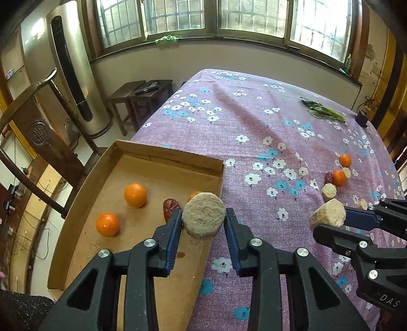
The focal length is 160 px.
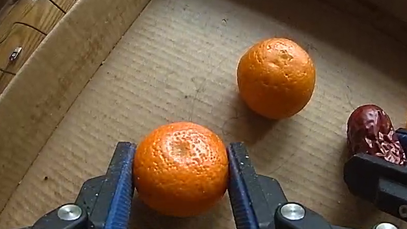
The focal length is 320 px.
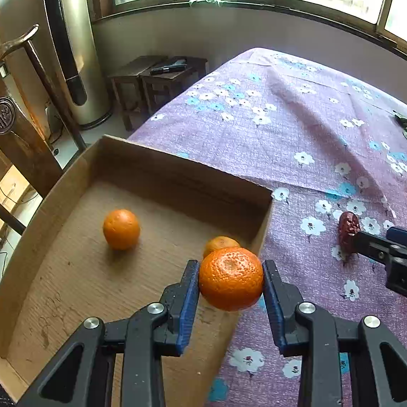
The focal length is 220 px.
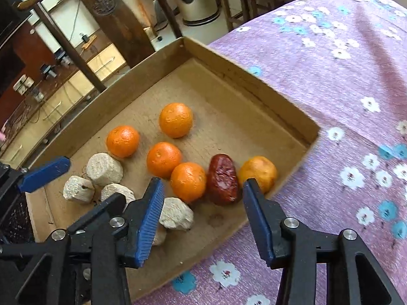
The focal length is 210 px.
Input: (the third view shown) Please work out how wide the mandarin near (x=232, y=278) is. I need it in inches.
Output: 1.3 in
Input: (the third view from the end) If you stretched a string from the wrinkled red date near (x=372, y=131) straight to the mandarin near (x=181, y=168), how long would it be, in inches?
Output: 3.4 in
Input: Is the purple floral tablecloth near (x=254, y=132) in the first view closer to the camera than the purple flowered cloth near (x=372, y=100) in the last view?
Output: nope
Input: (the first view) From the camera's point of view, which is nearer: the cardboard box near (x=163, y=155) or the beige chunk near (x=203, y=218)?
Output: the beige chunk
